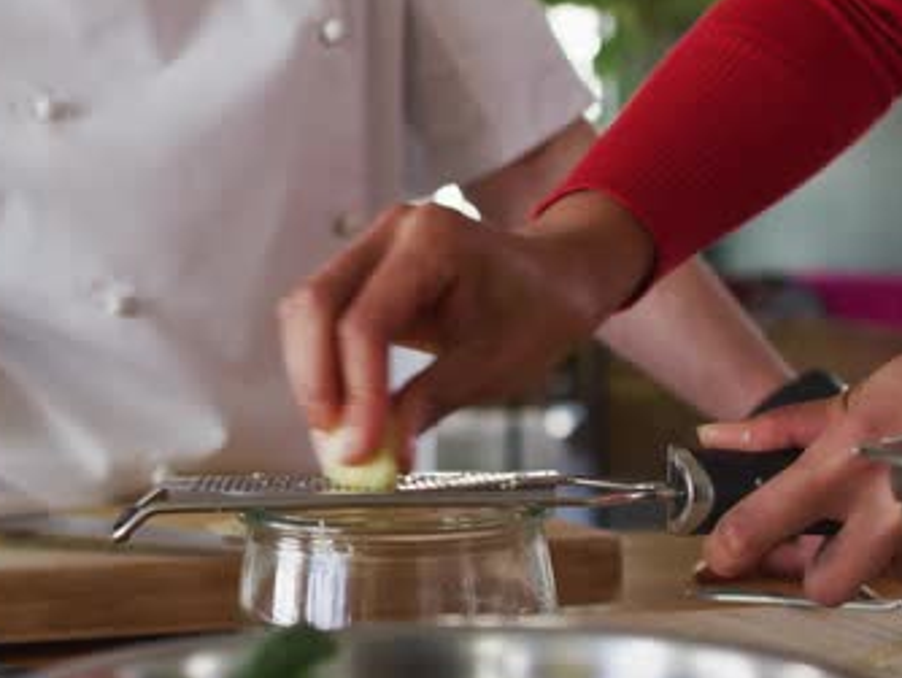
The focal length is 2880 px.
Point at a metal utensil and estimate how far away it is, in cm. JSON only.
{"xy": [482, 490], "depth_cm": 111.0}
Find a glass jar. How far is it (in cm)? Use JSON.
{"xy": [395, 565], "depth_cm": 101.3}
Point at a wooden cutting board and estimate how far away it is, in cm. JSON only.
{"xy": [17, 587], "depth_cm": 131.3}
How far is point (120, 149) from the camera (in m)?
1.600
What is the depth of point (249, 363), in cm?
166.4
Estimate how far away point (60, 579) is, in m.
1.314
